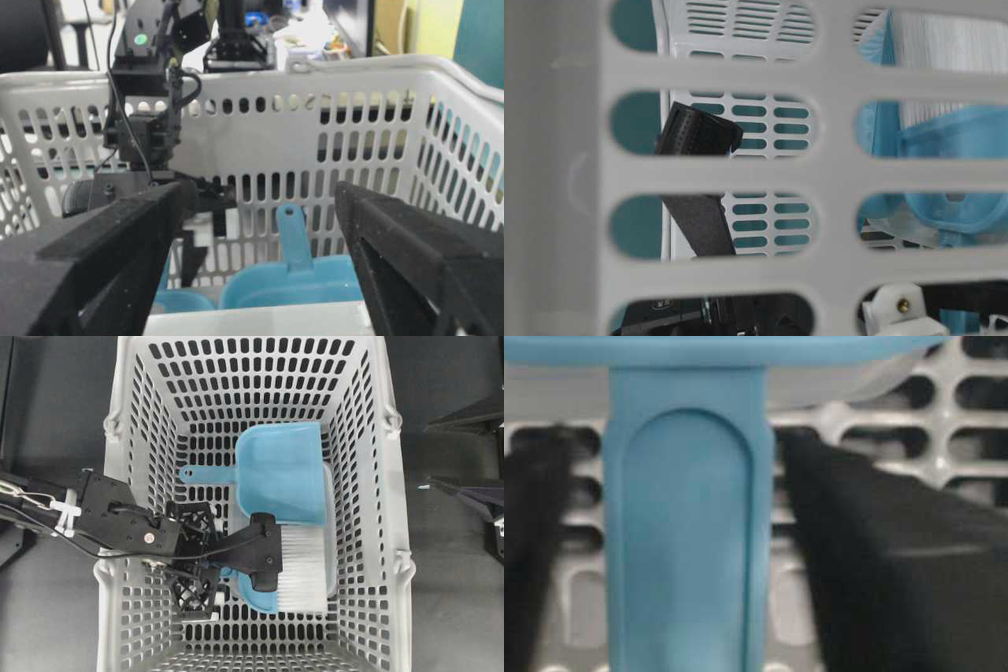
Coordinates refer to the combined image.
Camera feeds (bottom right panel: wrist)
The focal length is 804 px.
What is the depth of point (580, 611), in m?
0.221
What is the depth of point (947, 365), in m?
0.202
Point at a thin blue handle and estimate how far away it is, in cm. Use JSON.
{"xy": [686, 535], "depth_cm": 12.4}
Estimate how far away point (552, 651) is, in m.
0.214
